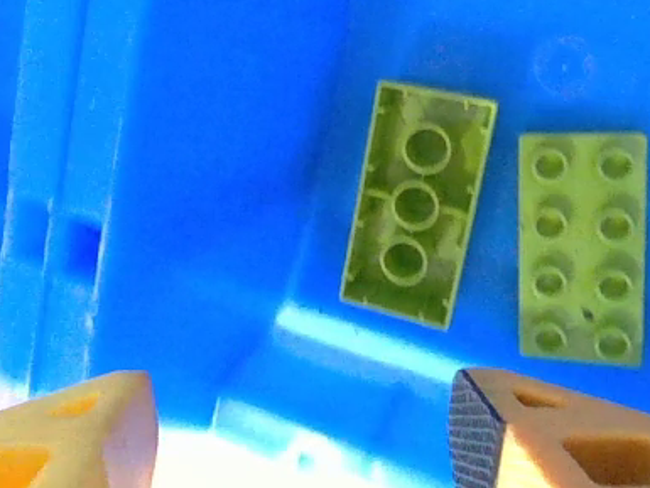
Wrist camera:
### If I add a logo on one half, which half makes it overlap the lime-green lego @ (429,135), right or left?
right

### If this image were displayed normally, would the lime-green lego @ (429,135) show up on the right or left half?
right

